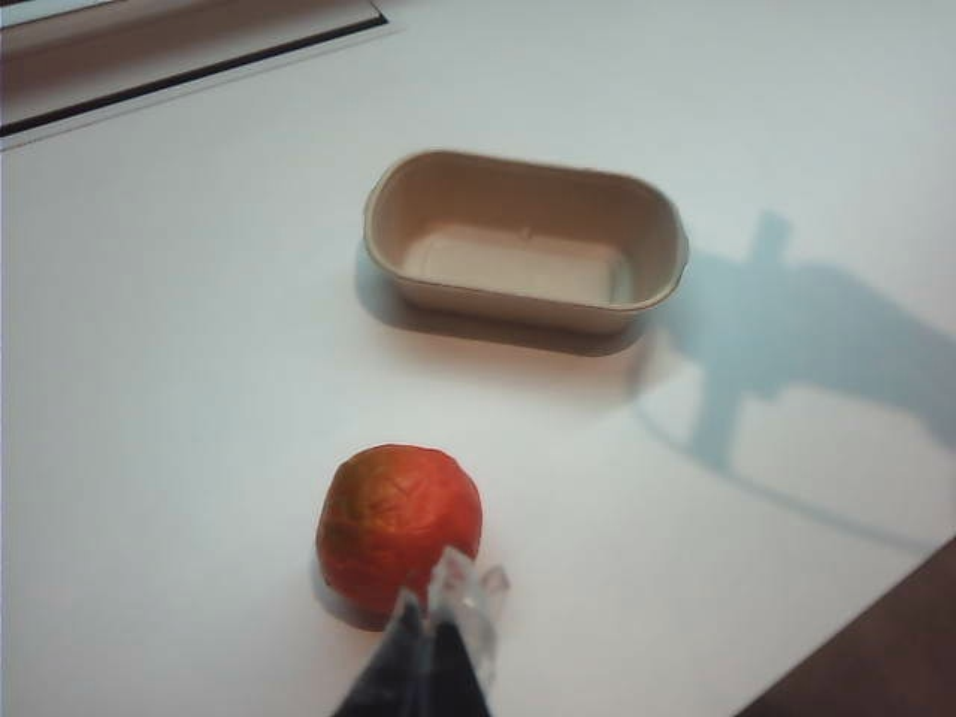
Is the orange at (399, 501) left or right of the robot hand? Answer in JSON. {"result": "left"}
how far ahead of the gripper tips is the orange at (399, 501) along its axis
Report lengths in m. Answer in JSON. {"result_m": 0.152}
